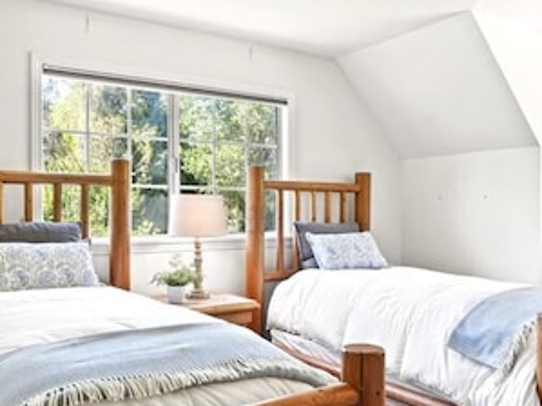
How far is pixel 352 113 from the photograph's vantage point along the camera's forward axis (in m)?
4.52

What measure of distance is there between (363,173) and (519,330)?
2.37 metres

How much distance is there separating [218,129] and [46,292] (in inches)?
74.4

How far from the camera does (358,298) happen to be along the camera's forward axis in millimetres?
3044

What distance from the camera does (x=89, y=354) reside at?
1340 mm

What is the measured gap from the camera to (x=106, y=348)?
1385 millimetres

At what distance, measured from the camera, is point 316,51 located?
427 cm

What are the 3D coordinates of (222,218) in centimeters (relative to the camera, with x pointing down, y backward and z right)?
(10, -337, -30)

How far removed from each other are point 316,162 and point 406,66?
3.05 feet

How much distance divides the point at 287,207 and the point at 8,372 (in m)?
3.02

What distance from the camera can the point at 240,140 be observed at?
4.02 meters

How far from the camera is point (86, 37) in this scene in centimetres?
333

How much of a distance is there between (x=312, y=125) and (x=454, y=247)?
1.43m

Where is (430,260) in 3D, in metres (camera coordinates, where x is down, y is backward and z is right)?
(0.46, -4.54, 1.27)

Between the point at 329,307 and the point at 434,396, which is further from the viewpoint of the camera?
the point at 329,307

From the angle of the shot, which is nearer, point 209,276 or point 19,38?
point 19,38

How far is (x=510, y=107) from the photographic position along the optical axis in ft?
12.6

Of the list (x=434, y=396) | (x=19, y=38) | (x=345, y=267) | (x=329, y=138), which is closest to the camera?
(x=434, y=396)

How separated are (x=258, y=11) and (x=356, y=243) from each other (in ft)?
5.30

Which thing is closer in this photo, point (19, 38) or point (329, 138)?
point (19, 38)

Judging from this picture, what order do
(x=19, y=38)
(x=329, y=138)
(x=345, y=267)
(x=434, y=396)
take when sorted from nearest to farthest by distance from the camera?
(x=434, y=396) < (x=19, y=38) < (x=345, y=267) < (x=329, y=138)

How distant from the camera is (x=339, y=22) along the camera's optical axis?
12.0 ft

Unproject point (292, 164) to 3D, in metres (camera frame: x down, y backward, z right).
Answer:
(-0.28, -4.15, 0.15)
